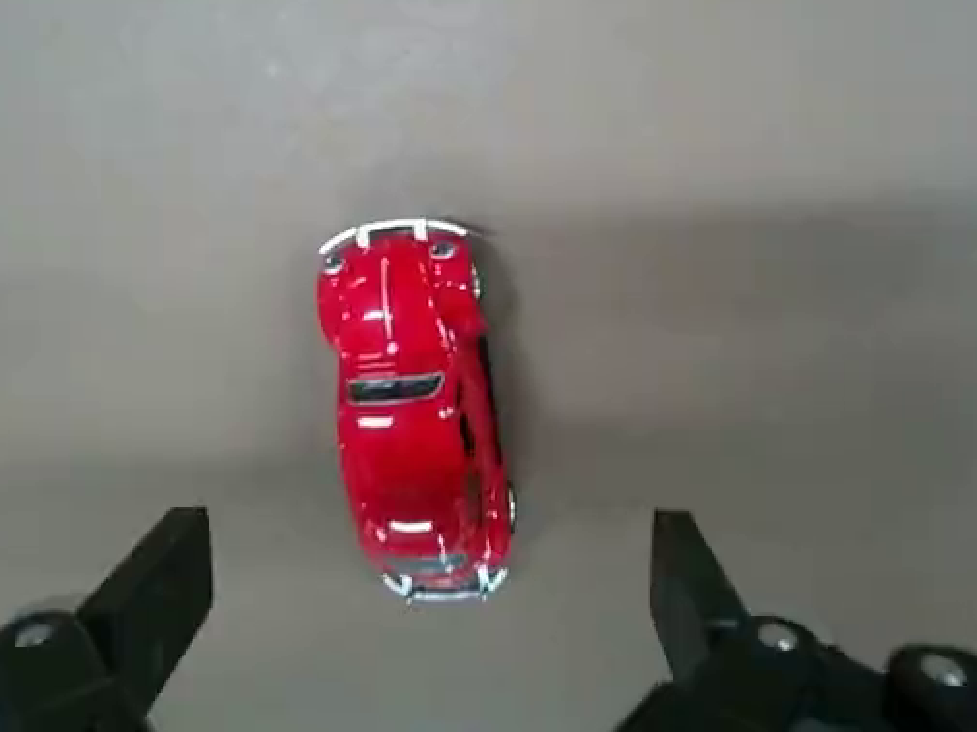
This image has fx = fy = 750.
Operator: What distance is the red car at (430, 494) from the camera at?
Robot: 19.9 cm
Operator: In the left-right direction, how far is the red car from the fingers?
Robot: 0.4 cm to the left
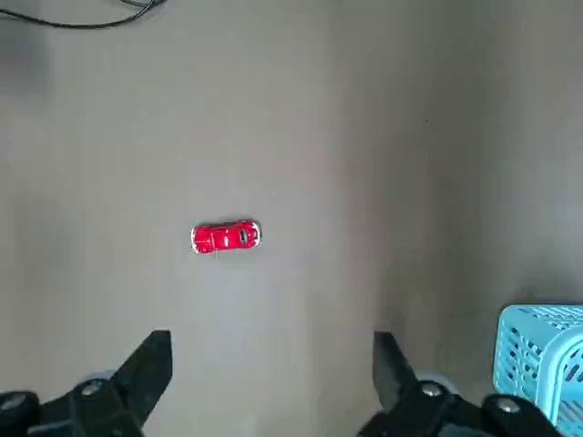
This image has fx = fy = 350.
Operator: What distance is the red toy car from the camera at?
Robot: 58.9 cm
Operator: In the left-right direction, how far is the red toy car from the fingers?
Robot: 8.4 cm to the left
